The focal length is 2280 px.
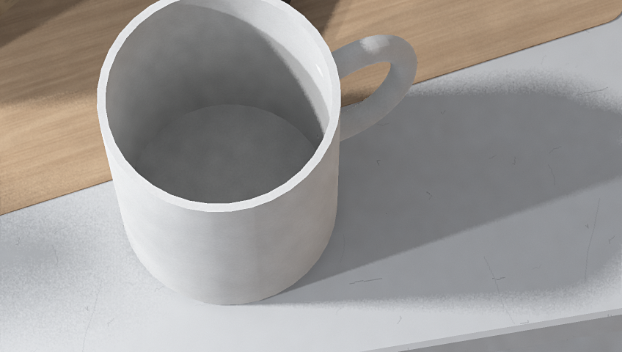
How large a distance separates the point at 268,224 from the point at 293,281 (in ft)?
0.27

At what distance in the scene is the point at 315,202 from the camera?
2.684 ft

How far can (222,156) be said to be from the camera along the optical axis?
0.90m

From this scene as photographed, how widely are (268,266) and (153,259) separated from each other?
0.05 meters

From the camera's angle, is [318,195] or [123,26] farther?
[123,26]

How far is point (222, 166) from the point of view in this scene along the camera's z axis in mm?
895

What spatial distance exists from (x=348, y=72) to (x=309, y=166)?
0.05m

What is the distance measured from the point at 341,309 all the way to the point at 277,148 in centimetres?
6.9

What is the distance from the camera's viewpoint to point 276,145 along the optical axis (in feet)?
2.95

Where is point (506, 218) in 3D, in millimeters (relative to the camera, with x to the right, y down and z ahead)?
(77, 17, 893)

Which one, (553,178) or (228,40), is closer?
(228,40)

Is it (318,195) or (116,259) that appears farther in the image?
(116,259)

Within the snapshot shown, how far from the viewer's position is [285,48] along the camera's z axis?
2.730 ft

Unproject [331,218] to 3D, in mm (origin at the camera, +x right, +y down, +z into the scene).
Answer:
(8, 16, 872)

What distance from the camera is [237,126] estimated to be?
90.1 cm

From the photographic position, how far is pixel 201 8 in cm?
81.4

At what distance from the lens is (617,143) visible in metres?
0.90
